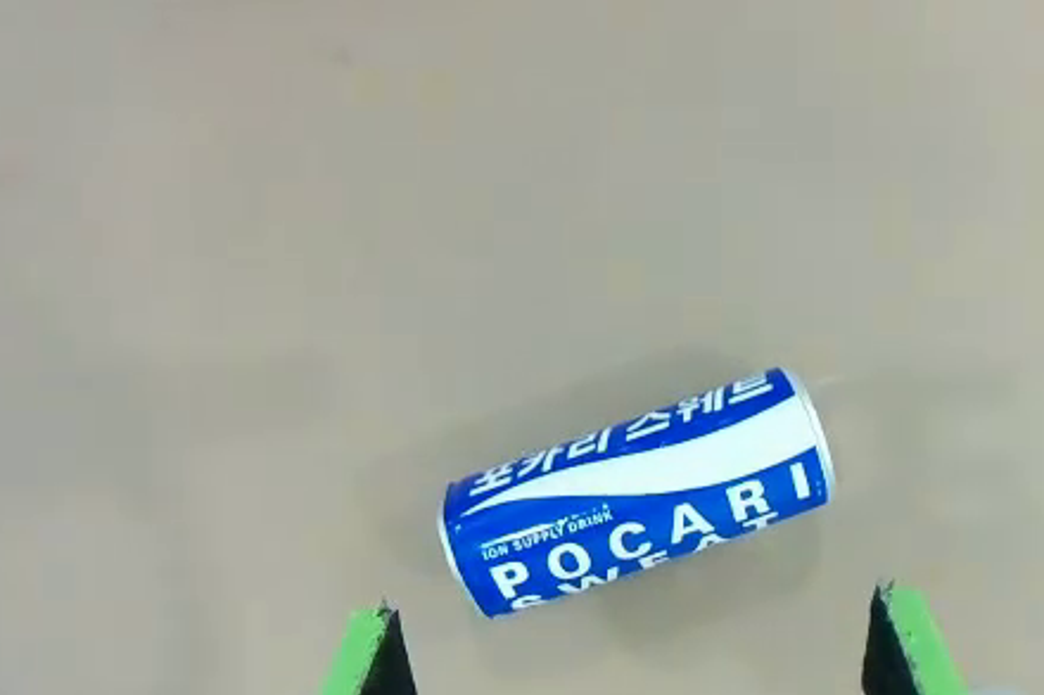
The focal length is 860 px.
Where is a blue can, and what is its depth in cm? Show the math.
Location: (684, 477)
Endpoints: (449, 562), (820, 429)
Span in pixels = √((820 - 449)² + (562 - 429)²) = 394 px
True span ≈ 12.4 cm
Depth = focal length × true span / span in pixels = 860 × 12.4 / 394 = 27.1 cm
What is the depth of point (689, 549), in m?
0.271
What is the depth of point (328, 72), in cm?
33.4
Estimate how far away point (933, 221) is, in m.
0.313
